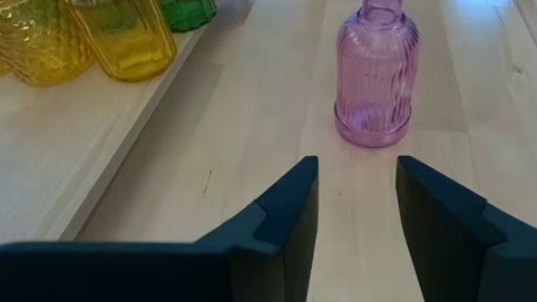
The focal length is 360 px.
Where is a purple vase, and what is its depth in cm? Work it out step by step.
Location: (378, 37)
Endpoints: (337, 60), (417, 63)
Size in the image = √((417 − 337)² + (63 − 60)²) = 80 px
Actual size ≈ 5.8 cm
Distance = focal length × actual size / size in the image = 360 × 5.8 / 80 = 26.1 cm
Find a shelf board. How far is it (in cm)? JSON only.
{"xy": [50, 136], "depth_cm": 25.7}
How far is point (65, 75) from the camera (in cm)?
29.4
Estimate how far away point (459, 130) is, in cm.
30.9
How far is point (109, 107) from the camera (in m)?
0.28
